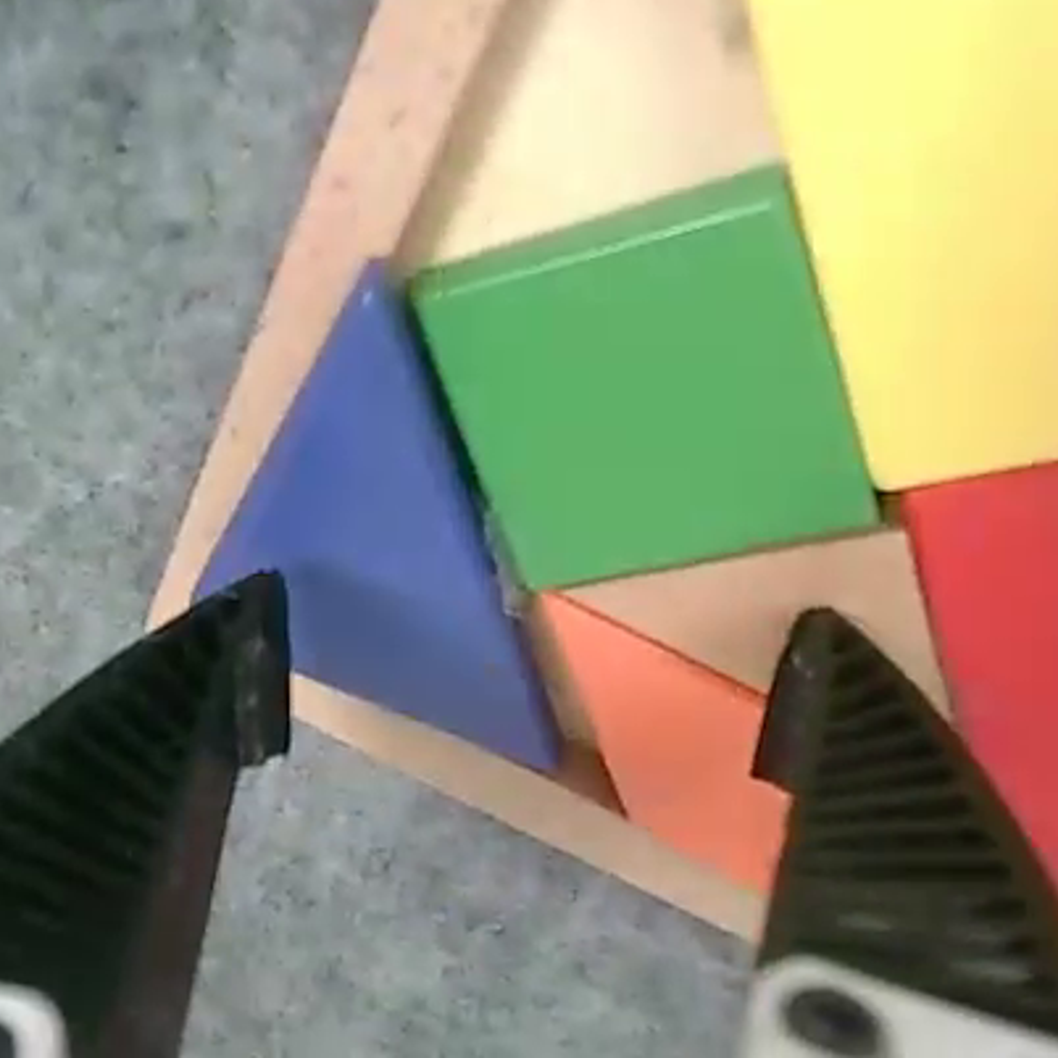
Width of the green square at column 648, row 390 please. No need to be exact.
3 centimeters
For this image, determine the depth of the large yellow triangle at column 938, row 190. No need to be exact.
10 centimeters
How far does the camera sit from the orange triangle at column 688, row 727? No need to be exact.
13 centimeters
